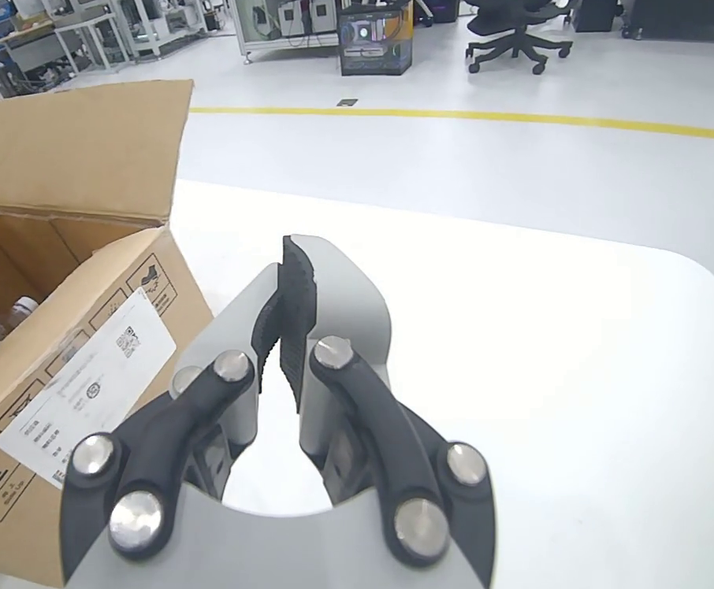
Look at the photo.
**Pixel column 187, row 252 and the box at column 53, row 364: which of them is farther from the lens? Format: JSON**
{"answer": "pixel column 187, row 252"}

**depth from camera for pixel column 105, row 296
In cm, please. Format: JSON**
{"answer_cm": 22.3}

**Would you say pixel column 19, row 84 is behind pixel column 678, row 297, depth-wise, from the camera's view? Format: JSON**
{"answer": true}

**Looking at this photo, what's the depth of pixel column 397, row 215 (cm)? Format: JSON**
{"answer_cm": 49.9}

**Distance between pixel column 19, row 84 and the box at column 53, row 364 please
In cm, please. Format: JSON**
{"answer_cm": 495.1}

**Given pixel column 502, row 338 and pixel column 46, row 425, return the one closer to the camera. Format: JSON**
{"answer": "pixel column 46, row 425"}

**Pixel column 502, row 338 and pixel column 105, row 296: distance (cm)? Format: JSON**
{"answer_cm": 33.1}

